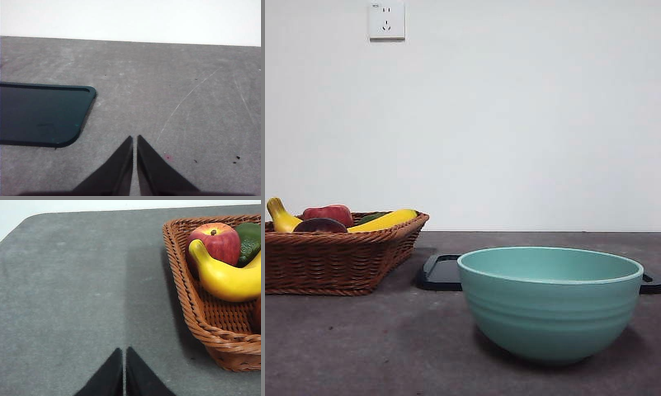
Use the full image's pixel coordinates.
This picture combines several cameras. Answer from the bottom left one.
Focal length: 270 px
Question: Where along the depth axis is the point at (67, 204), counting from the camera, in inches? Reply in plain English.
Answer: Seen from the camera, the point at (67, 204) lies at a depth of 26.9 inches.

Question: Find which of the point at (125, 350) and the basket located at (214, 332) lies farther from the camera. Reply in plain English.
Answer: Between the point at (125, 350) and the basket located at (214, 332), the greater distance from the camera belongs to the point at (125, 350).

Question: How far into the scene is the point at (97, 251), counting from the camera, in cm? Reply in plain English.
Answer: In this image, the depth of the point at (97, 251) is roughly 49.0 centimeters.

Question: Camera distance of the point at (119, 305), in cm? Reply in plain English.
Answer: In camera coordinates, the point at (119, 305) has a depth of 34.9 centimeters.

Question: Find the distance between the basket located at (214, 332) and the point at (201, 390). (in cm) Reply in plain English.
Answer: The straight-line distance between the basket located at (214, 332) and the point at (201, 390) is 6.2 centimeters.

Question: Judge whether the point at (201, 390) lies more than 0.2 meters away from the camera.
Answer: Yes

